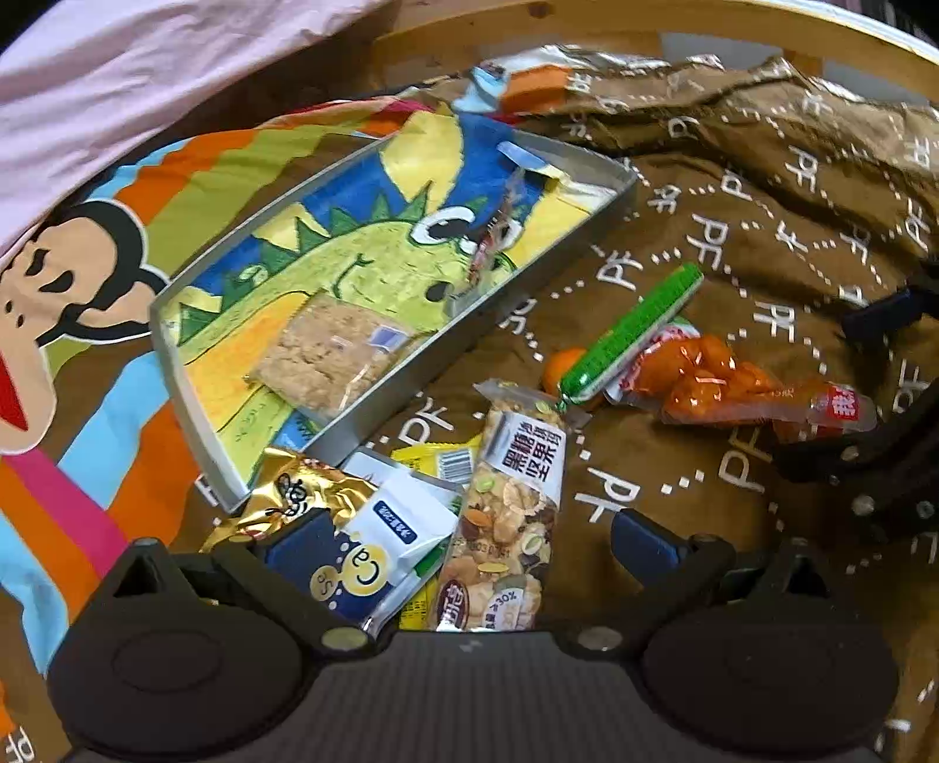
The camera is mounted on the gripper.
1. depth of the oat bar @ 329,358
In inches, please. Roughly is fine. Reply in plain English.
The picture puts the oat bar @ 329,358 at a depth of 10 in.
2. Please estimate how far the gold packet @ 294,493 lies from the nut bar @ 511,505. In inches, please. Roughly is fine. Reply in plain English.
The Euclidean distance from the gold packet to the nut bar @ 511,505 measures 4 in.
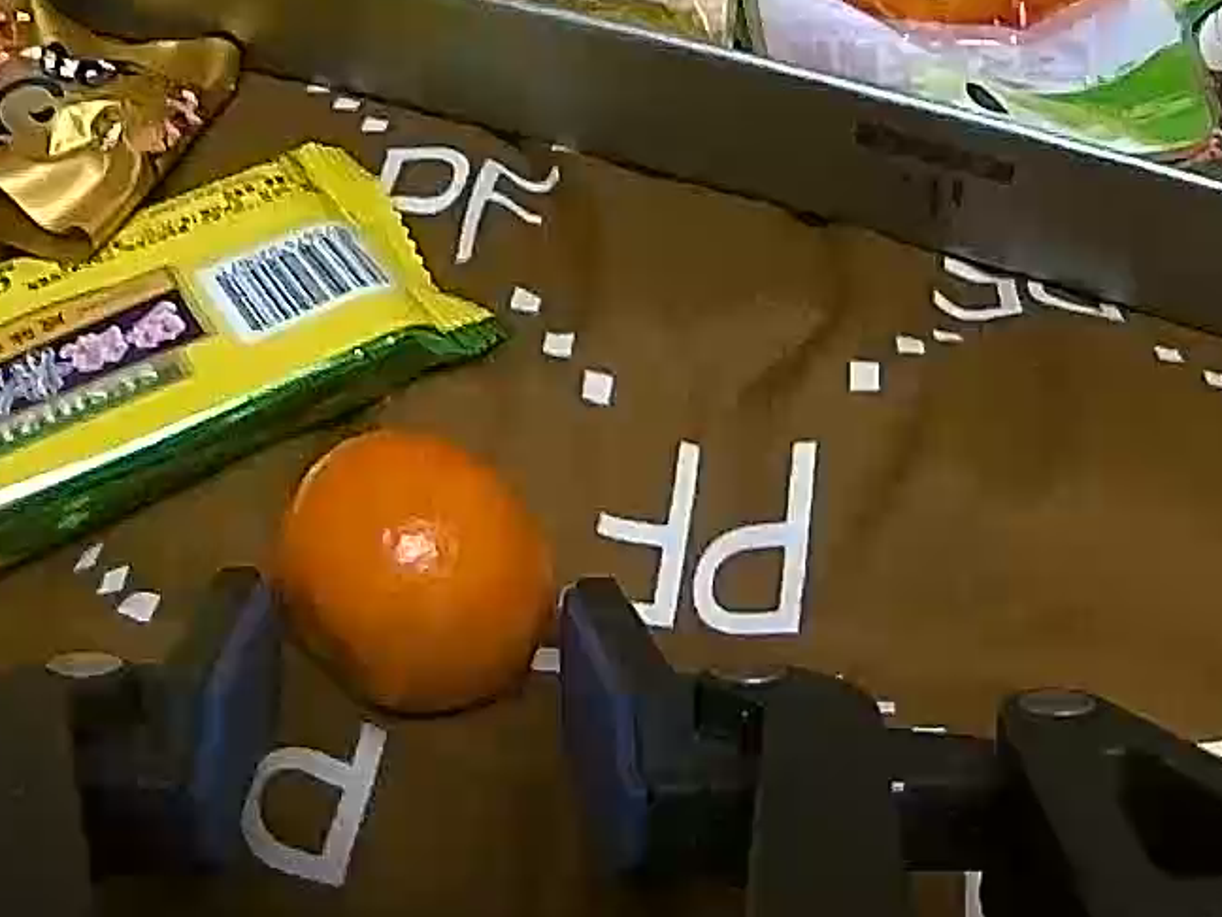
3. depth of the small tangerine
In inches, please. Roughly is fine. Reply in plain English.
The picture puts the small tangerine at a depth of 6 in.
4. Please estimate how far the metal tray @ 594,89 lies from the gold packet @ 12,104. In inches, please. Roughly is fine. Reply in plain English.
The Euclidean distance from the metal tray to the gold packet @ 12,104 measures 4 in.
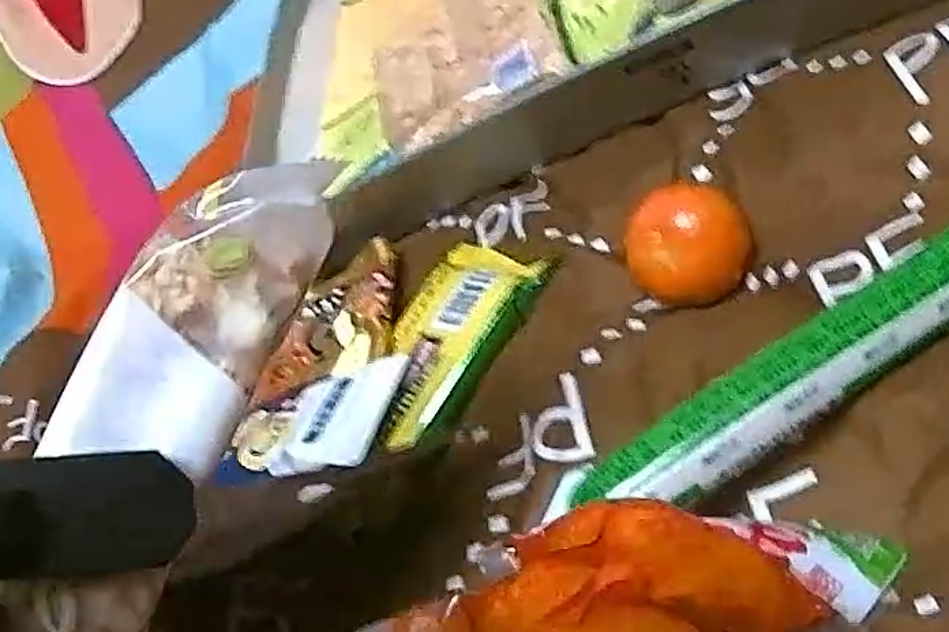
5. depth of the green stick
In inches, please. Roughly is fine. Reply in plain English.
The picture puts the green stick at a depth of 8 in.
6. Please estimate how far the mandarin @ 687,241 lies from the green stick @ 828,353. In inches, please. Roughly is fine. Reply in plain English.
The Euclidean distance from the mandarin to the green stick measures 3 in.
